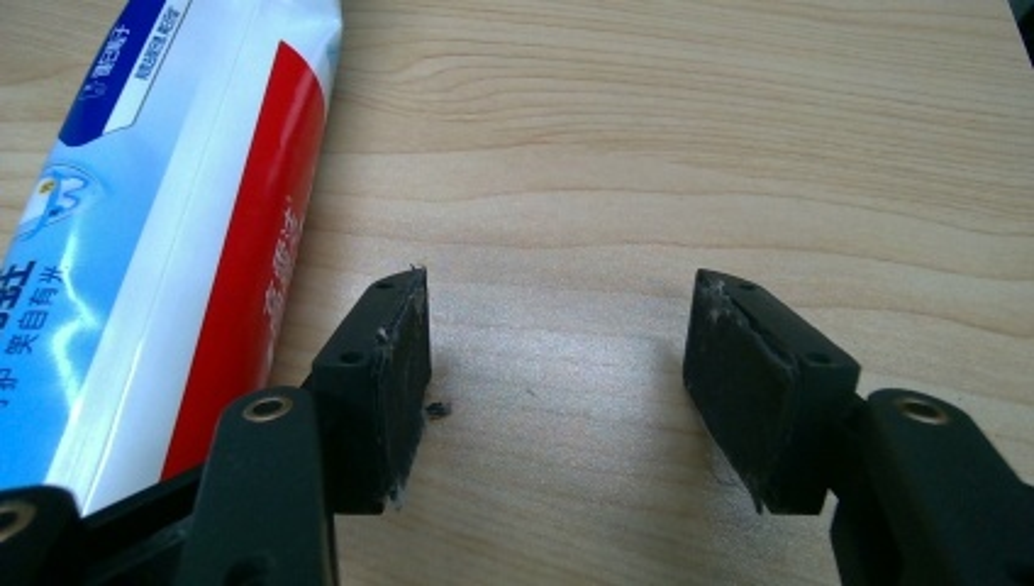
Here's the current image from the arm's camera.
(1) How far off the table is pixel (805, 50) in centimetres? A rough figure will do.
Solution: Approx. 0 centimeters
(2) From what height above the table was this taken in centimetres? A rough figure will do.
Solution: Approx. 10 centimeters
